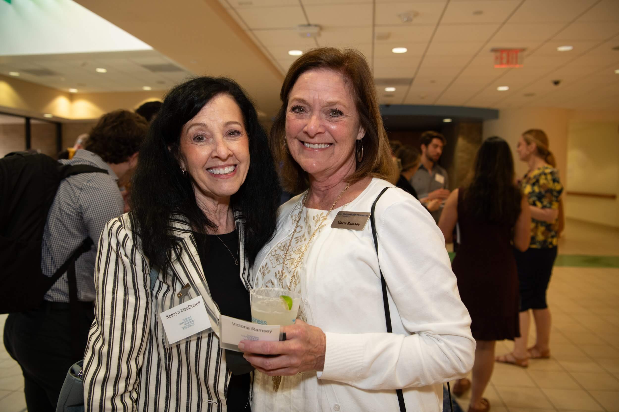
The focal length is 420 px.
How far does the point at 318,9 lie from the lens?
5055mm

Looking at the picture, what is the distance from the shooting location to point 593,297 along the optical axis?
19.1 ft

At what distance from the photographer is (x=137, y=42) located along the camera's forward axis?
742 centimetres

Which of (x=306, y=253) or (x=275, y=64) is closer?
(x=306, y=253)

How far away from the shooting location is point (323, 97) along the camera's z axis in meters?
1.34

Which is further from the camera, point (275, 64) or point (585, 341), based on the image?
point (275, 64)

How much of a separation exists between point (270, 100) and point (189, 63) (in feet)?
14.9

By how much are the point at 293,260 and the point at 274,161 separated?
544mm

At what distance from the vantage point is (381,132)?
1.41 m

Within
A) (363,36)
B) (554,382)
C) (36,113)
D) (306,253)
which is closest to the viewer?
(306,253)

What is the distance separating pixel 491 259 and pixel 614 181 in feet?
45.0

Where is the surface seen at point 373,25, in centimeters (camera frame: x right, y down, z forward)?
(87, -244, 562)

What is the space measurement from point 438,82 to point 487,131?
200 inches

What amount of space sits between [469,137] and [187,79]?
45.6 feet

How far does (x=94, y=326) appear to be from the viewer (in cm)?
122

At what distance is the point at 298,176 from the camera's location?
170 centimetres

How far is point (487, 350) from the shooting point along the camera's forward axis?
2936 mm

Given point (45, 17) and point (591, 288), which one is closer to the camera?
point (591, 288)

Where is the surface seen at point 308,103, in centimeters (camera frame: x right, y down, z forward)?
(0, -34, 137)

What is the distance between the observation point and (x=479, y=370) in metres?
2.96

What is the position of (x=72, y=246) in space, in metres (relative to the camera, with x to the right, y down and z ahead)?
(-1.11, 0.19, 1.95)

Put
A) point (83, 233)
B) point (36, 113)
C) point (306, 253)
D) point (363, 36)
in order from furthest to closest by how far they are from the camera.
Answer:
1. point (36, 113)
2. point (363, 36)
3. point (83, 233)
4. point (306, 253)

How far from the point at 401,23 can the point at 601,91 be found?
22.9ft
